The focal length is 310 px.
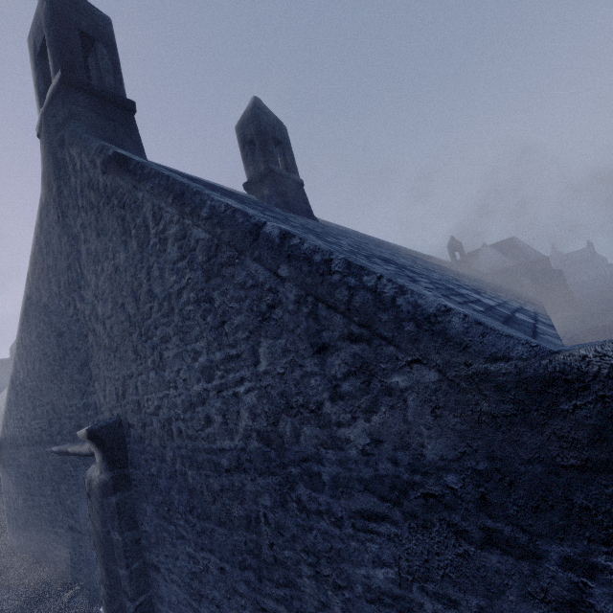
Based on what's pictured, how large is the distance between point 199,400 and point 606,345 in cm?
303

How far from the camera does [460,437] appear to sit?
4.97 feet

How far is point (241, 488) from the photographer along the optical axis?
2.72m

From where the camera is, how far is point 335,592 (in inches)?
82.6

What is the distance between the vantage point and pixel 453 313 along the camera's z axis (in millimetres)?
1589

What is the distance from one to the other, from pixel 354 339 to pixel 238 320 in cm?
113

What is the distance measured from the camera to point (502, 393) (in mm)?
1359

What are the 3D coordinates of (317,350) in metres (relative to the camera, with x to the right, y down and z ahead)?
(0.07, 0.29, 2.06)

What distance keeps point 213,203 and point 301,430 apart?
2.14m

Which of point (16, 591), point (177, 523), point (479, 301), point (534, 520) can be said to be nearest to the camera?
point (534, 520)

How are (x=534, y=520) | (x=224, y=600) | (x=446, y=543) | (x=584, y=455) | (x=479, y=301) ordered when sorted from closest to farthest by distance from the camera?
(x=584, y=455) → (x=534, y=520) → (x=446, y=543) → (x=224, y=600) → (x=479, y=301)

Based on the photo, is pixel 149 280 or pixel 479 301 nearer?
pixel 149 280

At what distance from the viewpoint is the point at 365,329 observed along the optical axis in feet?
5.97

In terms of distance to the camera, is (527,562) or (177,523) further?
(177,523)

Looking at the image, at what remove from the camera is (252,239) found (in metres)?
2.46

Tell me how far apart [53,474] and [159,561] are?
443cm

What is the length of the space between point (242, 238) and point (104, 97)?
644cm

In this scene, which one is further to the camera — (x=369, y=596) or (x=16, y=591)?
(x=16, y=591)

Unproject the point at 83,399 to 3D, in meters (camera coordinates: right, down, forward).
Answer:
(-4.08, 1.71, 5.62)

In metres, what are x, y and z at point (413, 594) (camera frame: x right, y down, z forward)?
(0.60, 1.63, 1.73)

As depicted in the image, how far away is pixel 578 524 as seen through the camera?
1245 mm

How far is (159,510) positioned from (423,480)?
147 inches

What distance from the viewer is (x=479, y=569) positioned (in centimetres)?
150
